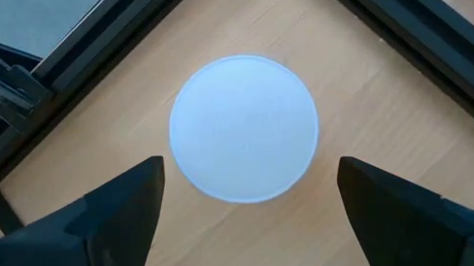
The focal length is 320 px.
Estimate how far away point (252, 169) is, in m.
0.091
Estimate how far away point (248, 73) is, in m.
0.094
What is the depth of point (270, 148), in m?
0.091
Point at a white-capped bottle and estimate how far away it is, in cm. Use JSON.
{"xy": [244, 128], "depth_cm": 9.3}
